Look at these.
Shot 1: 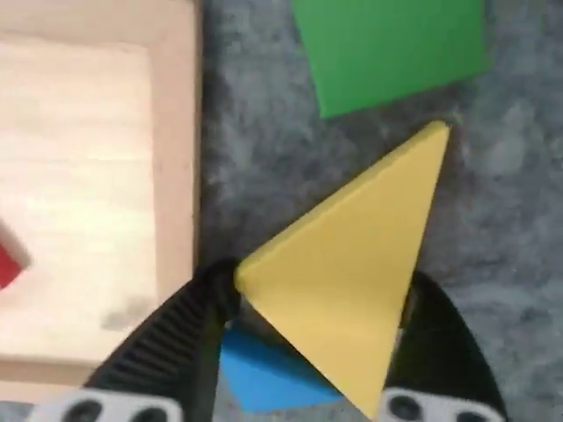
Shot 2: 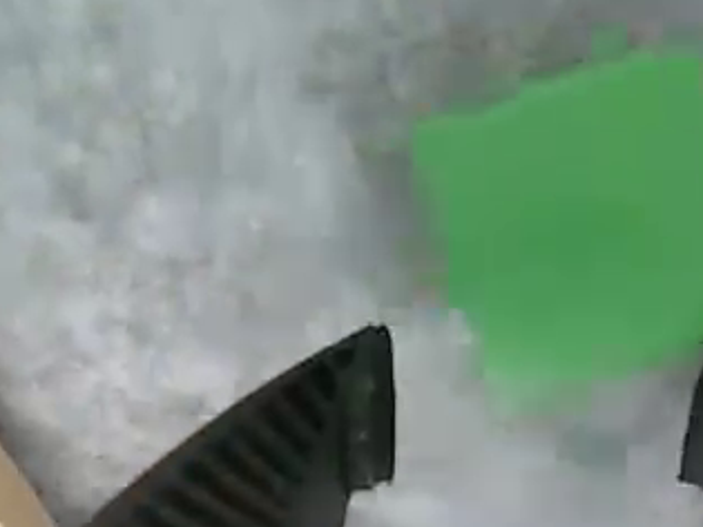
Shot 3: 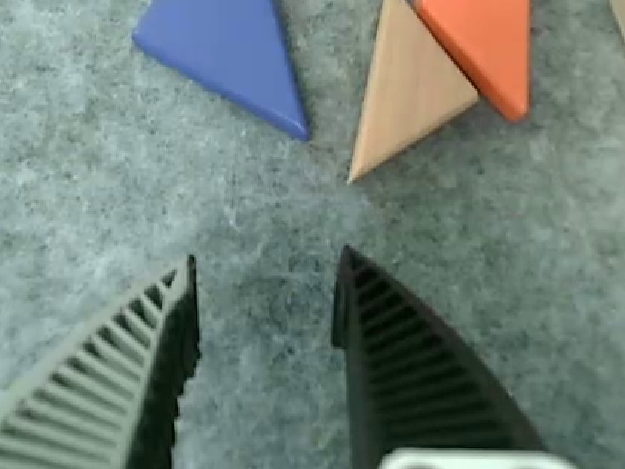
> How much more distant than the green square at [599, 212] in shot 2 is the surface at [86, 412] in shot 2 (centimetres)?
3.1
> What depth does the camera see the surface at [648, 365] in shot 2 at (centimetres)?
13.1
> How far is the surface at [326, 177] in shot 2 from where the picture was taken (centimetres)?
13.1
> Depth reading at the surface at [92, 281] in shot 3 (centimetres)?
14.8
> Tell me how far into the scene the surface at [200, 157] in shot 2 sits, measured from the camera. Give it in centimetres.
13.3
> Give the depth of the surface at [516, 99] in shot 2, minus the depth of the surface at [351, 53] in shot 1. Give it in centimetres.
2.3
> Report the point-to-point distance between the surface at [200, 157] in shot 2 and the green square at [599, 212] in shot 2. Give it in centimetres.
5.2
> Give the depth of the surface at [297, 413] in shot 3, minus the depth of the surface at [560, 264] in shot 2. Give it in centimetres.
3.0
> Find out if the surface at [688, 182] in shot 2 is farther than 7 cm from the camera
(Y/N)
Y
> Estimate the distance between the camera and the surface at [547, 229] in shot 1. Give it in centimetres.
12.4
